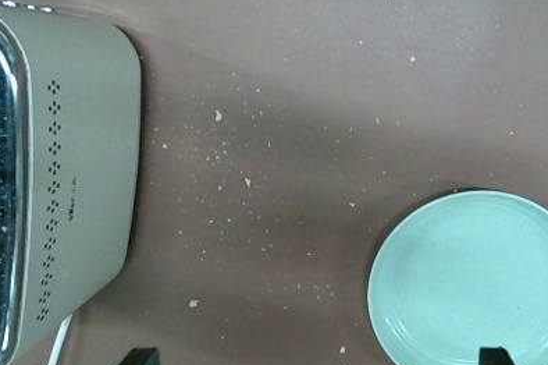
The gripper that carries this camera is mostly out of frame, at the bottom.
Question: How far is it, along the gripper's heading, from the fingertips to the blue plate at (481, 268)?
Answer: around 33.2cm

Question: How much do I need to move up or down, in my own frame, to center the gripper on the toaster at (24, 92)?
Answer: up: 8.5cm

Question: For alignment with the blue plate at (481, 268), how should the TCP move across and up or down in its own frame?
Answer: right: 12.8cm, then down: 7.2cm

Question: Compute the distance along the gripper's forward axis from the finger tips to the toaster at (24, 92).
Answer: around 15.8cm

